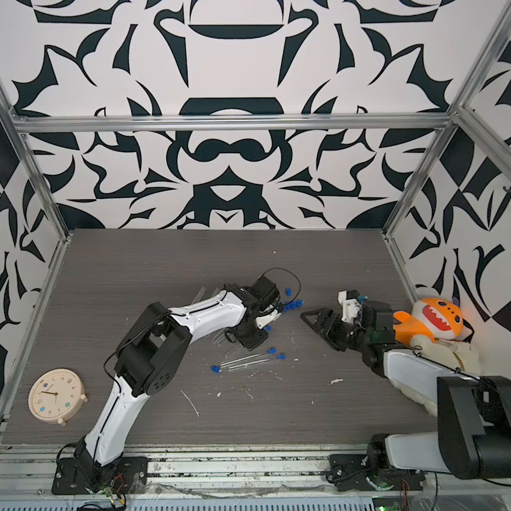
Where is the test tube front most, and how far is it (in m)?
(281, 356), 0.930 m
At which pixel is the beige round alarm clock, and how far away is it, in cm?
(57, 395), 83.8 cm
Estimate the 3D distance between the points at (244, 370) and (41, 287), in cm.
72.1
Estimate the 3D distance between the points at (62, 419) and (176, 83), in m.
0.879
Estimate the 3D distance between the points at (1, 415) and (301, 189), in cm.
109.5
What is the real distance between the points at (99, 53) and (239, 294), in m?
0.676
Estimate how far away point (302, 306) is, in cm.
104.5
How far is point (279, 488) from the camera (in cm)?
73.6
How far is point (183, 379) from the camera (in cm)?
89.6
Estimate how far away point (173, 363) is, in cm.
55.3
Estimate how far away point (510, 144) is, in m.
0.788
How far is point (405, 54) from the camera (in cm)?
84.6
